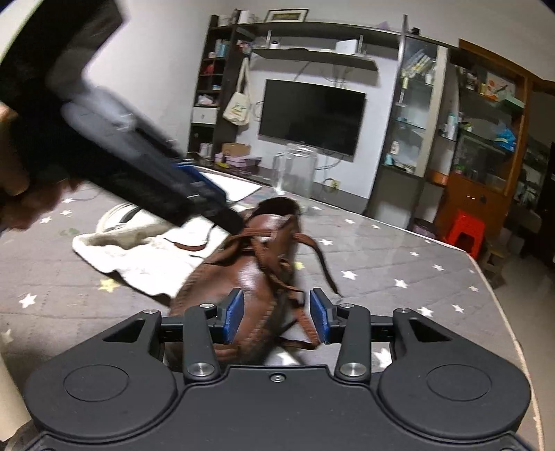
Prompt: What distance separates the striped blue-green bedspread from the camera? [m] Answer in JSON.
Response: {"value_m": null}

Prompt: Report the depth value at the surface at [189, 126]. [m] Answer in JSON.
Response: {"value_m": 2.59}

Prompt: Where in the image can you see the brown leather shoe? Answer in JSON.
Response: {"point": [250, 264]}

